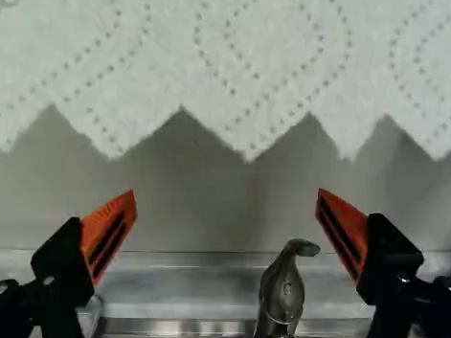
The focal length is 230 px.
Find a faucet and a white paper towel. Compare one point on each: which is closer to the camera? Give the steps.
Faucet: pixel (281, 286), depth ≈ 23.2 cm
White paper towel: pixel (251, 18), depth ≈ 4.5 cm
Depths: 4.5 < 23.2
Closer to the camera: white paper towel
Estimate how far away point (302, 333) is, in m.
0.35
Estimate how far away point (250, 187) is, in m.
0.31
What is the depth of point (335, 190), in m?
0.31
